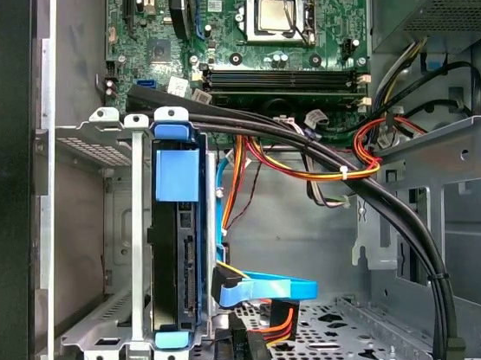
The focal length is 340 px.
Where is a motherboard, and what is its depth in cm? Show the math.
Position in the image: (272, 57)
Endpoints: (107, 62), (367, 62)
Apparent size = 367 - 107 = 260 px
True size ≈ 24.2 cm
Depth = focal length × true size / apparent size = 340 × 24.2 / 260 = 31.6 cm
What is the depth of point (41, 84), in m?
0.16
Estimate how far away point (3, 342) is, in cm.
15.4
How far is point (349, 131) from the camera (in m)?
0.32
